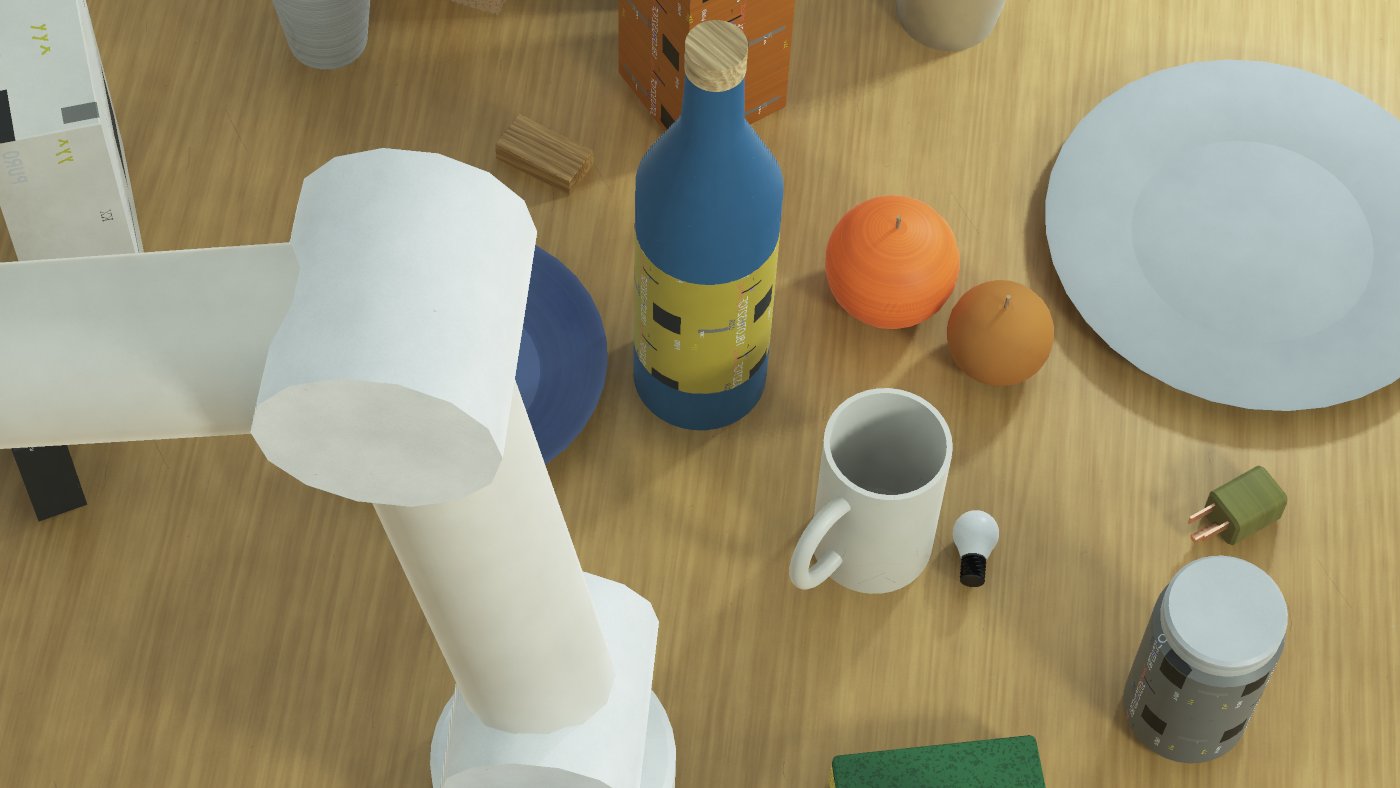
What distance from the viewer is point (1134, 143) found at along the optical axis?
165.8 centimetres

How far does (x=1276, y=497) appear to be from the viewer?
4.983ft

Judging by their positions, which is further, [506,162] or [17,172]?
[506,162]

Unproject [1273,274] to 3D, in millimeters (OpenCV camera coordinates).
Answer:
(334, -70, 1620)

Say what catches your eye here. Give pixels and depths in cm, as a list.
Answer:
- bottle (706, 246): 140.1 cm
- jar (1205, 659): 136.4 cm

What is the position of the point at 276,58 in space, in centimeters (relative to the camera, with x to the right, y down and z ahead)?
(-25.7, -20.4, 168.6)

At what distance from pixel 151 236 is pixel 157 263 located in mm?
556

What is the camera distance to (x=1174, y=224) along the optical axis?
163.6 centimetres

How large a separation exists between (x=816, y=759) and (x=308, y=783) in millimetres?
266

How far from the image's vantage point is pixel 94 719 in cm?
146.1

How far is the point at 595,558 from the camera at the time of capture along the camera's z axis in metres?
1.518

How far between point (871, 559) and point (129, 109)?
1.763ft

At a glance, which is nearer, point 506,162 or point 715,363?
point 715,363

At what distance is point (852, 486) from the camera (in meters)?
1.423

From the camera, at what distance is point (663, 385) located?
1.531 m

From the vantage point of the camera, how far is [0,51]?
4.559 ft

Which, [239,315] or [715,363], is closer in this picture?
[239,315]

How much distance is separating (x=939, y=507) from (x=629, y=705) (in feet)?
0.728
